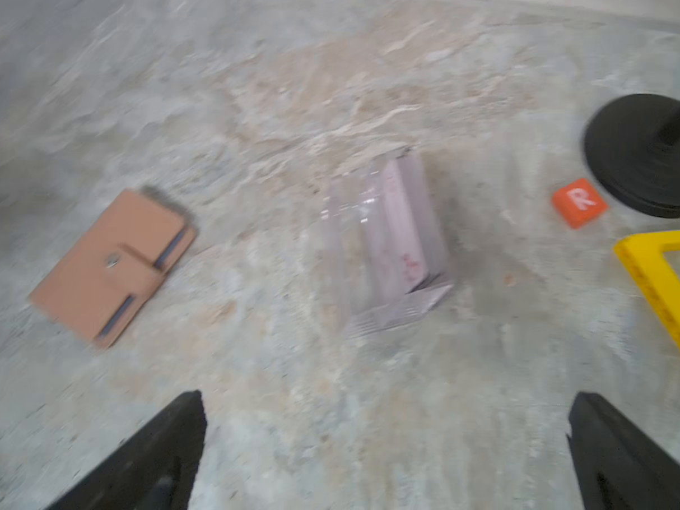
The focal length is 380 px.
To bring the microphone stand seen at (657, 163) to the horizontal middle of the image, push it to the left.
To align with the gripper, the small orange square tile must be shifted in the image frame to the left.
